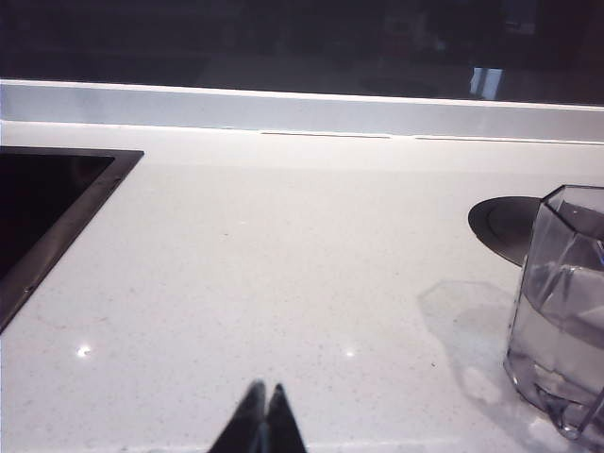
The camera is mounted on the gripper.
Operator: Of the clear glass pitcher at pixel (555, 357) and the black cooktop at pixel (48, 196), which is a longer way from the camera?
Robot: The black cooktop.
